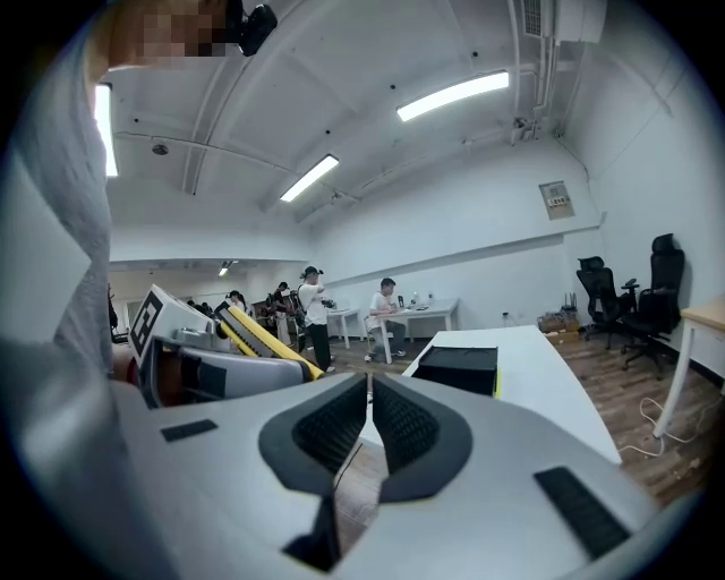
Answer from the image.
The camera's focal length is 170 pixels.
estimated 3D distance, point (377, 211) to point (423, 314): 7.2 feet
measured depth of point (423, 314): 6.6 feet
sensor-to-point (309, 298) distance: 7.7 feet
